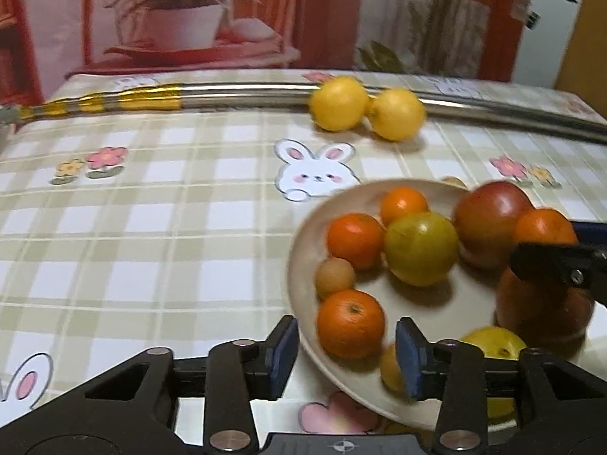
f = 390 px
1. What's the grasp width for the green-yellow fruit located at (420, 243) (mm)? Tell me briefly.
Somewhere near 45 mm.
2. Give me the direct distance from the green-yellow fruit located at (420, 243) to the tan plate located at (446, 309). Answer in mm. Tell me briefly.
51 mm or so.
